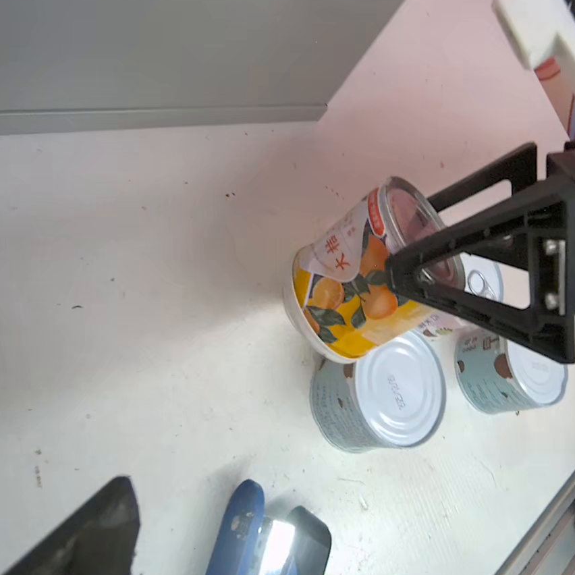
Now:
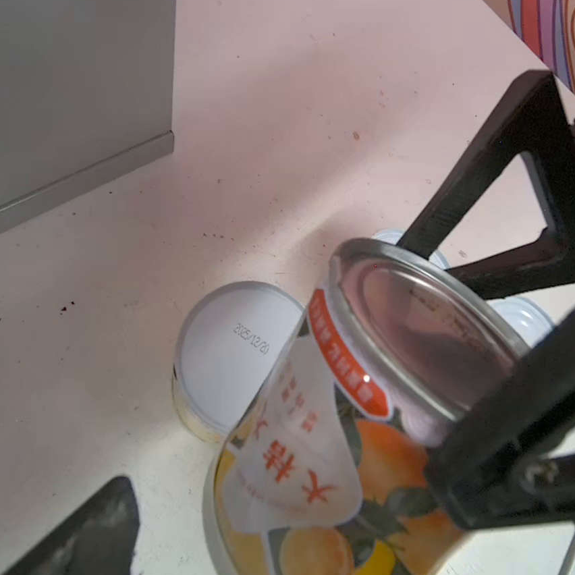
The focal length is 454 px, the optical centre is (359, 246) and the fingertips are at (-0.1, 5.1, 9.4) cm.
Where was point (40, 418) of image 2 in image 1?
[197, 263]
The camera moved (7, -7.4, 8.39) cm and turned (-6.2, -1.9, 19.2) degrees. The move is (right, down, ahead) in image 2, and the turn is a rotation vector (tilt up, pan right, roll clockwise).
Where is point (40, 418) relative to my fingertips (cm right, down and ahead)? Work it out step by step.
In image 1: (197, 263)
Lens distortion: small
With the camera's turn undone = (197, 263) rotated by (6.2, 1.9, -19.2) degrees = (220, 264)
Disparity in x = 220 - 40 = 180 px
Pixels from centre = 220 - 359 = -139 px
Depth = (focal length × move right - pixels from centre × move ahead) / disparity = (454 × 7 - (-139) × 8.39) / 180 = (3178 - (-1166.21)) / 180 = 4344.21 / 180 = 24.1 cm
Right of the camera ≈ -17.0 cm
Down from the camera ≈ 8.6 cm
Offset = (right, down, depth) - fingertips = (-17.0, 8.6, 24.1) - (-0.1, 5.1, 9.4) = (-16.9, 3.5, 14.7) cm
If I closed now, would that point be between the fingertips? no
